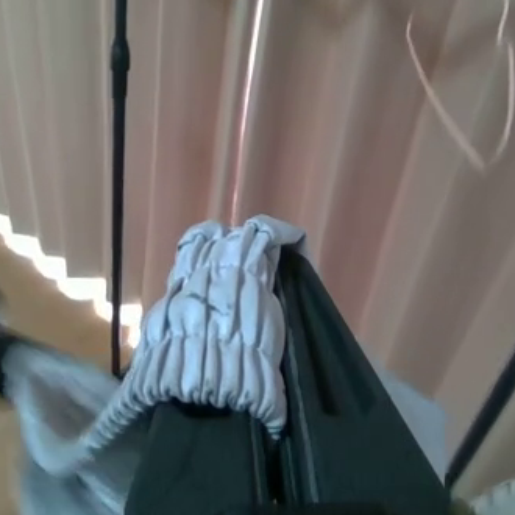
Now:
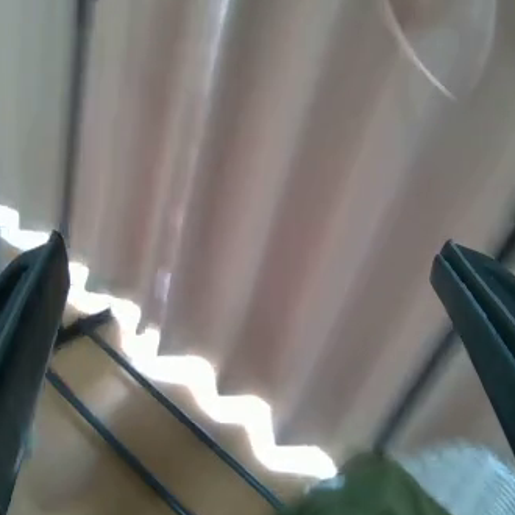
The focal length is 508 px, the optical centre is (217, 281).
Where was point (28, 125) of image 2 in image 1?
[75, 183]
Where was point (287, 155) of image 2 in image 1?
[326, 197]
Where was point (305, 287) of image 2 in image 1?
[355, 321]
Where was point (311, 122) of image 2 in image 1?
[347, 165]
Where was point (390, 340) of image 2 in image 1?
[447, 369]
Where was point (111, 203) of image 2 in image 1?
[159, 251]
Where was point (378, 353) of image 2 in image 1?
[435, 382]
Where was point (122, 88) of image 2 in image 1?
[161, 145]
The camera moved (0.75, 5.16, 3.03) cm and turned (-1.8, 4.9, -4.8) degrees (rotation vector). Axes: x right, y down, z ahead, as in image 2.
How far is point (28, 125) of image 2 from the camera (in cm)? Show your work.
In image 1: (75, 183)
Lens distortion: small
With the camera's turn undone = (75, 183) rotated by (1.8, -4.9, 4.8) degrees = (36, 150)
Disparity in y = 150 - 125 = 25 px
Pixels from centre = 150 - 281 = -131 px
Depth = (focal length * move down - pixels from centre * move ahead) / disparity = (508 * 5.16 - (-131) * 3.03) / 25 = (2621.28 - (-396.93)) / 25 = 3018.21 / 25 = 120.7 cm
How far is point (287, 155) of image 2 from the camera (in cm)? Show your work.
In image 1: (326, 197)
Lens distortion: small
With the camera's turn undone = (326, 197) rotated by (1.8, -4.9, 4.8) degrees = (289, 189)
Disparity in y = 189 - 155 = 34 px
Pixels from centre = 189 - 281 = -92 px
Depth = (focal length * move down - pixels from centre * move ahead) / disparity = (508 * 5.16 - (-92) * 3.03) / 34 = (2621.28 - (-278.76)) / 34 = 2900.04 / 34 = 85.3 cm
